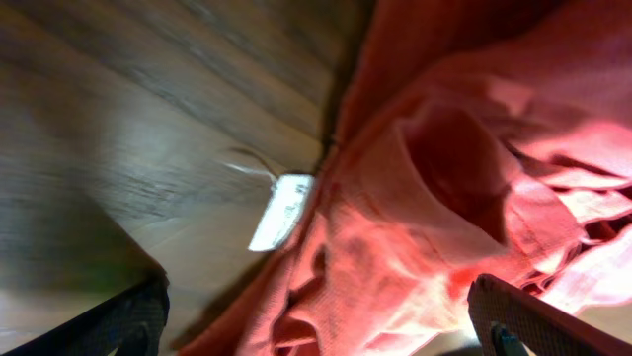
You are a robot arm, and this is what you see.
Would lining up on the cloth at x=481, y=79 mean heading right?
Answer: Yes.
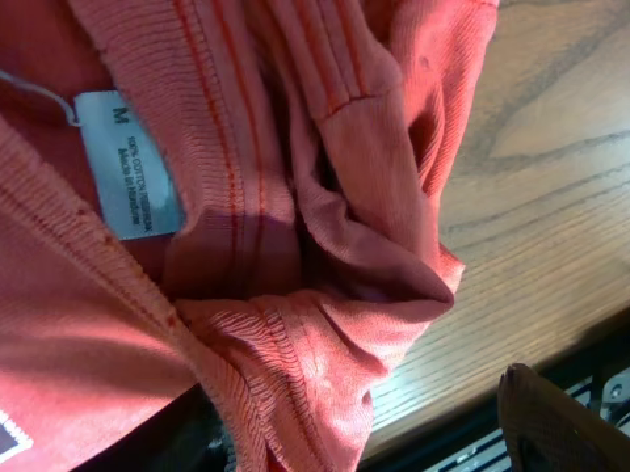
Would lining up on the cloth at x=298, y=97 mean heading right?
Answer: No.
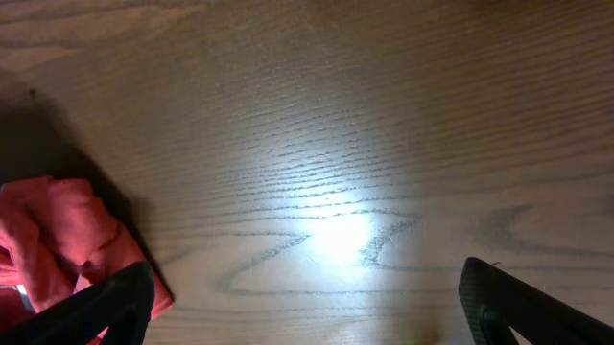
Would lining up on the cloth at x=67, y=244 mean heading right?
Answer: No.
